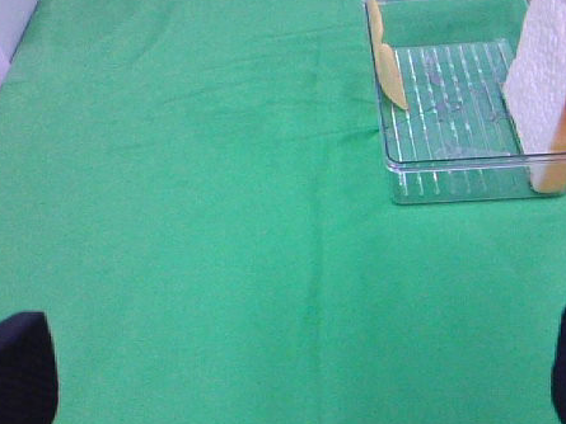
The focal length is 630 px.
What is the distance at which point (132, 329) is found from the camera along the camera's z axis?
0.40m

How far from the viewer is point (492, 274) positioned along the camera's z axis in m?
0.40

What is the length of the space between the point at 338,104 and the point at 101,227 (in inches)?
8.18

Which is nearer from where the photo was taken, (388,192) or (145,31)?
(388,192)

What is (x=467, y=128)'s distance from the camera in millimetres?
477

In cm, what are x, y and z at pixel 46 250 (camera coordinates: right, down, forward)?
(-16.4, 2.7, 44.6)

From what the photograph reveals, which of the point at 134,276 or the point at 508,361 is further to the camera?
the point at 134,276

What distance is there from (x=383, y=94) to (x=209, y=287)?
0.21 metres

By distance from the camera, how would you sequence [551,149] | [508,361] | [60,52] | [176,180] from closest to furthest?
[508,361] < [551,149] < [176,180] < [60,52]

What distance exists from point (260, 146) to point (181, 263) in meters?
0.12

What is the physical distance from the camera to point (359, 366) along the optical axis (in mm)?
373

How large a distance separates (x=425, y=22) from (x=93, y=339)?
1.253 ft

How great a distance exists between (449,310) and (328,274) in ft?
0.26

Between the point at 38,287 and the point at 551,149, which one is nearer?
the point at 551,149

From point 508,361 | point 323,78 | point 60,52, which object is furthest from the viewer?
point 60,52

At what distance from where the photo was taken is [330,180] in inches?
18.14

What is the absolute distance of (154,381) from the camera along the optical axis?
0.38 m

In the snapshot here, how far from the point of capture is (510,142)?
0.46 metres

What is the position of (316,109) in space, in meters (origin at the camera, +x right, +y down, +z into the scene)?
(0.027, -0.083, 0.506)

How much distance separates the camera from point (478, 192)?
0.44 metres

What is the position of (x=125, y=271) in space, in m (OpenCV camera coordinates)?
(-0.106, 0.040, 0.430)

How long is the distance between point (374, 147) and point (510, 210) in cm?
10.9

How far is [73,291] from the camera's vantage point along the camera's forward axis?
1.391ft
